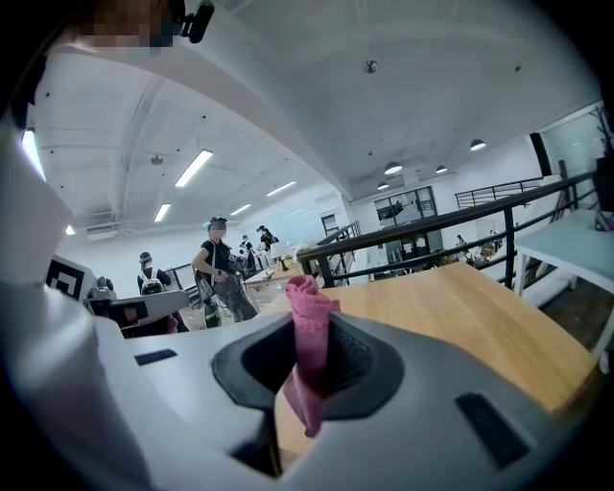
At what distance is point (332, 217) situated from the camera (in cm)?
551.6

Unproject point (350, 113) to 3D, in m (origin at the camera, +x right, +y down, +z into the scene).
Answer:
(0.900, -2.849, 2.592)

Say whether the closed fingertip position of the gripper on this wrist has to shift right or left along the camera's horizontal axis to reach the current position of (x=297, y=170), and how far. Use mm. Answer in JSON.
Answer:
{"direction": "left", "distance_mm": 485}

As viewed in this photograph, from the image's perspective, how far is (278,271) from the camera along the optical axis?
1.760 m

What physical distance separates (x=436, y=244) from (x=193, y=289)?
9131 millimetres

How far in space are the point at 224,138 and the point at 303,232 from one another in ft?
13.656

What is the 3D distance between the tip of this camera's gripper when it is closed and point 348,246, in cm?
84.1

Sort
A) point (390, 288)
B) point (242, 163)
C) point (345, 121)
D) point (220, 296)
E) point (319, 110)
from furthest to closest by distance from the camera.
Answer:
point (242, 163) > point (345, 121) > point (319, 110) > point (220, 296) > point (390, 288)

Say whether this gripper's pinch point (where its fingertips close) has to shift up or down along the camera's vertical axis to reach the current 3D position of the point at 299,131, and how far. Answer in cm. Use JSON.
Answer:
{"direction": "up", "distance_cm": 120.5}

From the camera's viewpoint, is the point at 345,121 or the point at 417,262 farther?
the point at 345,121

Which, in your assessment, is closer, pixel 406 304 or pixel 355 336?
pixel 355 336

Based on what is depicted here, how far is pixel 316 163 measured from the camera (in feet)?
7.222

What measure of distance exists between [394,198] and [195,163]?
23.125ft

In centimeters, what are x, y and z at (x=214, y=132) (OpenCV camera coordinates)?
(-200.3, -221.0, 225.0)

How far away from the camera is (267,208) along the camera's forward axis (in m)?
6.242

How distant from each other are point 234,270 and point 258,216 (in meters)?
5.365

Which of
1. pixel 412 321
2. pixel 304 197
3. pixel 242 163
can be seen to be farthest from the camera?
pixel 304 197

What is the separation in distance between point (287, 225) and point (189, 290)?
4.388 metres

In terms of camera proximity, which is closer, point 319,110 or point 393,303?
point 393,303

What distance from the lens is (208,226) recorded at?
4.334ft

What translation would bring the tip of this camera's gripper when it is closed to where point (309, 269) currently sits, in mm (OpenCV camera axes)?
(-4, 183, 977)

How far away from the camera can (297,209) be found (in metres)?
5.855

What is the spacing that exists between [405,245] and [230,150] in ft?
27.271

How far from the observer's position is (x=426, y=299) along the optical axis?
1.508 feet

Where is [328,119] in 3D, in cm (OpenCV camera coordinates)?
(40.2, -273.4, 271.7)

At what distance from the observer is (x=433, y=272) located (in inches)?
24.45

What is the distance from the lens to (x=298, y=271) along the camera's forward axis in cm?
117.0
